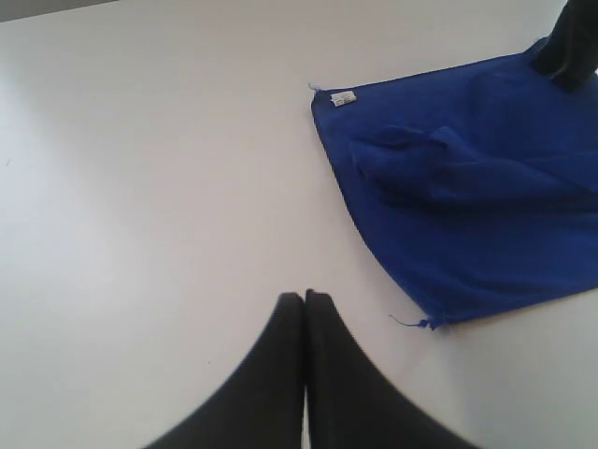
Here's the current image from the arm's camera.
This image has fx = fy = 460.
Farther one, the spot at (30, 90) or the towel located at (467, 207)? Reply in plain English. Checking the spot at (30, 90) against the towel located at (467, 207), the farther from the camera turns out to be the spot at (30, 90).
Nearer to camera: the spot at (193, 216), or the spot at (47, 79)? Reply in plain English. Looking at the spot at (193, 216) and the spot at (47, 79), the camera sits closer to the spot at (193, 216).
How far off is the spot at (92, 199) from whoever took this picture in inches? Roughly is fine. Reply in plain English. The spot at (92, 199) lies at roughly 19 inches from the camera.
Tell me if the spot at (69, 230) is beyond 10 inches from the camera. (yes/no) Yes
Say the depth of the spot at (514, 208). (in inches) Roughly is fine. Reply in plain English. Measured from the camera, the spot at (514, 208) is 16 inches away.
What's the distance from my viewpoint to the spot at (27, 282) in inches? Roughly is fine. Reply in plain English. The distance from the camera to the spot at (27, 282) is 17 inches.
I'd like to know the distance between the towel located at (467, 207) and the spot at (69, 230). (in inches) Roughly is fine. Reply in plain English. The distance separating the towel located at (467, 207) and the spot at (69, 230) is roughly 15 inches.
